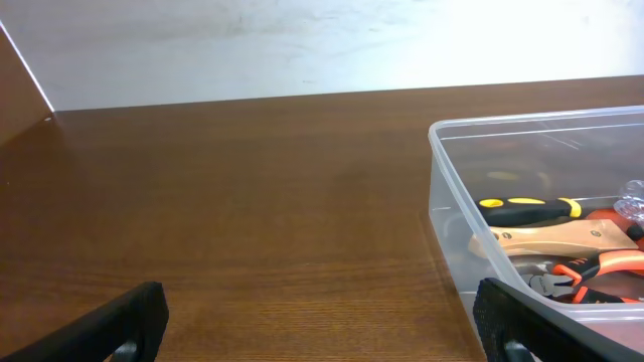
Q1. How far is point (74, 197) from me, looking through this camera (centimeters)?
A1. The depth is 40.5 centimeters.

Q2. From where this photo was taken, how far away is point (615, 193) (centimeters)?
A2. That's 34.1 centimeters.

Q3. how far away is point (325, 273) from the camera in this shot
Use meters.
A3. 0.288 meters or so.

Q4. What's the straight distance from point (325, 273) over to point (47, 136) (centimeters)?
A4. The distance is about 56.4 centimeters.

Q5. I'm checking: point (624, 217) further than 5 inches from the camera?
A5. Yes.

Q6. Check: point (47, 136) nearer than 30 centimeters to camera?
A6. No.

